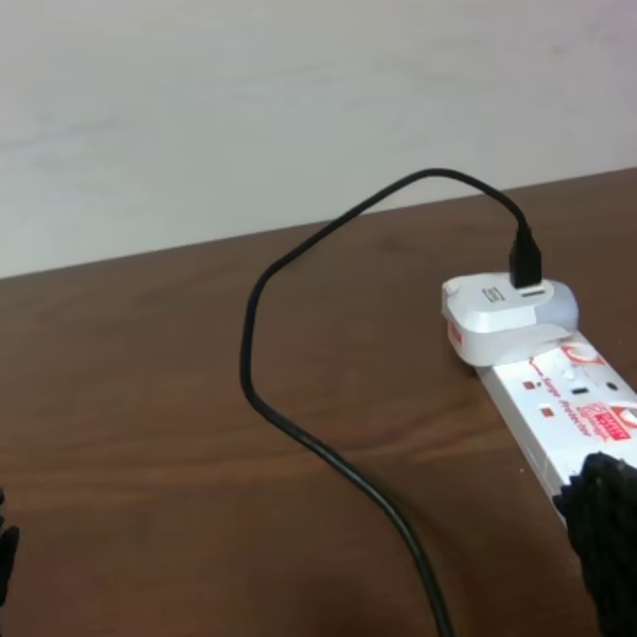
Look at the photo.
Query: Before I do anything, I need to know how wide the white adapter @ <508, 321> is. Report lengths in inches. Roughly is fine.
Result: Roughly 3 in.
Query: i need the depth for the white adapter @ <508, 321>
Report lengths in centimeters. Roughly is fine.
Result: Roughly 32 cm.
